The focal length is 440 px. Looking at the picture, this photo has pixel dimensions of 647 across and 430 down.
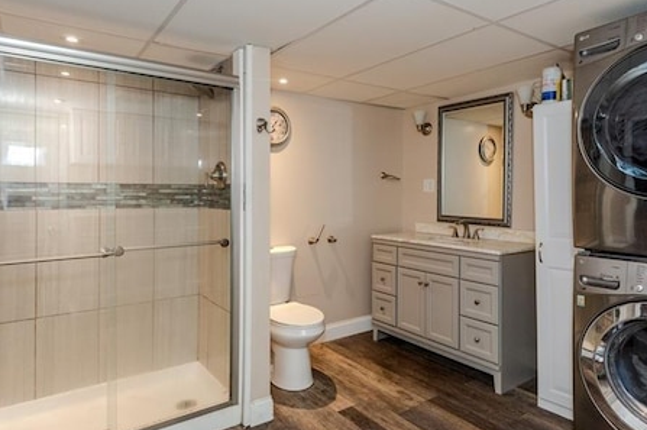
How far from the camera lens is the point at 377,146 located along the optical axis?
393 centimetres

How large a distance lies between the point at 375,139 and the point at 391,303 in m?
1.45

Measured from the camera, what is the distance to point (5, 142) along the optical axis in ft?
7.10

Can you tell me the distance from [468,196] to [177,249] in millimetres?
2202

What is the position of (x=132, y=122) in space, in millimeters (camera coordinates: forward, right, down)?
(2433, -1035, -508)

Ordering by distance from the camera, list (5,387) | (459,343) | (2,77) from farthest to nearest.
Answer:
(459,343), (5,387), (2,77)

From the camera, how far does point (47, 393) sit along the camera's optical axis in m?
2.54

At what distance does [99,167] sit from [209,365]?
1.31 m

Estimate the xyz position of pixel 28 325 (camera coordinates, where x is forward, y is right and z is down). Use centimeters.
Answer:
(252, -161, 60)

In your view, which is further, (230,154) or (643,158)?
(230,154)

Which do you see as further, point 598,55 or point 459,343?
point 459,343

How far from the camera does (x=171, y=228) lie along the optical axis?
2575 mm

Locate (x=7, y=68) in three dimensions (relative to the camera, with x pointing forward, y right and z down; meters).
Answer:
(2.02, -1.41, -0.66)

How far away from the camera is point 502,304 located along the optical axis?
2692 millimetres

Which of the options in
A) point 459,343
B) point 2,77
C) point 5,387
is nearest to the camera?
point 2,77

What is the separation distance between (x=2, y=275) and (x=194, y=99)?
133cm

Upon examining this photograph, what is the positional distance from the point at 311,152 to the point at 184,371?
5.98ft

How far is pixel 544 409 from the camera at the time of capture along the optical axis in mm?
2519

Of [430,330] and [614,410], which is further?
[430,330]

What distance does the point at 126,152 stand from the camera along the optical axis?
8.01ft

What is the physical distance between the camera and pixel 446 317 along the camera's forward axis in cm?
303

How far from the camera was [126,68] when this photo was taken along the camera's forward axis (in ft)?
6.95

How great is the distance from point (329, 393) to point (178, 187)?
1.55m
